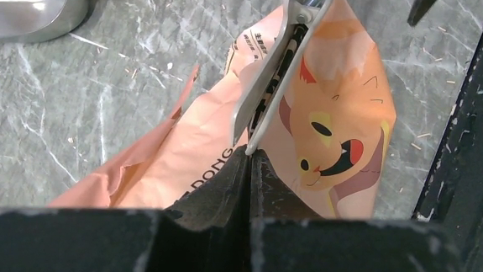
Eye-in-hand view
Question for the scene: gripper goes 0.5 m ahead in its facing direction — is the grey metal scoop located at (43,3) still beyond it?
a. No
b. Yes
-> a
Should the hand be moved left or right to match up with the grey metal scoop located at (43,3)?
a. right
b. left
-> b
